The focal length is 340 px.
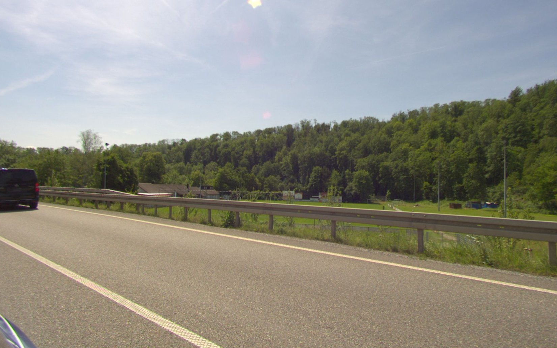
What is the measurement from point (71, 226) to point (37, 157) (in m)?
76.9

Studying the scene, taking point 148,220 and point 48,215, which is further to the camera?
point 48,215

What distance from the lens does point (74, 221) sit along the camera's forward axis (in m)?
11.8

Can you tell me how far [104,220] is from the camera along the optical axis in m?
11.7

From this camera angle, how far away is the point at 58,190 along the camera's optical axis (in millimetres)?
20132

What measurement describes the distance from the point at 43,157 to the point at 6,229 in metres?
74.1

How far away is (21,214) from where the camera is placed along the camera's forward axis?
14.3 m

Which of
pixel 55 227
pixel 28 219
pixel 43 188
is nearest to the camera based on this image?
pixel 55 227

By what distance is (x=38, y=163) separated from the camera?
69.2 metres

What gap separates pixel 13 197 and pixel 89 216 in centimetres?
370

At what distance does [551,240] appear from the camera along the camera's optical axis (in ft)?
16.6

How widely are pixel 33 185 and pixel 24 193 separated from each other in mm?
446

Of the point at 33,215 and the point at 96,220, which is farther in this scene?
the point at 33,215

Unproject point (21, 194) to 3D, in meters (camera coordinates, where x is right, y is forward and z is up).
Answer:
(-10.84, 14.27, -0.84)

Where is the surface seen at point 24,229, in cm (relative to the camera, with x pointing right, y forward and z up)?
(-737, 982, -157)

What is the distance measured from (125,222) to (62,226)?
1755 millimetres

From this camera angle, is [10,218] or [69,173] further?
[69,173]

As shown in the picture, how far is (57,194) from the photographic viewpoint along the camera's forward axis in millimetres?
19236

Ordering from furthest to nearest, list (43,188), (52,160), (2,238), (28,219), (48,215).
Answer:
1. (52,160)
2. (43,188)
3. (48,215)
4. (28,219)
5. (2,238)

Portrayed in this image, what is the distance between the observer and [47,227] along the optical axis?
10.2m

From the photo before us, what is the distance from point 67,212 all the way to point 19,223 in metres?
3.68

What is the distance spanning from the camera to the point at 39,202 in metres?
14.7

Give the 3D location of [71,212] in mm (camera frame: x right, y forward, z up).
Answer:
(-9035, 14741, -1638)
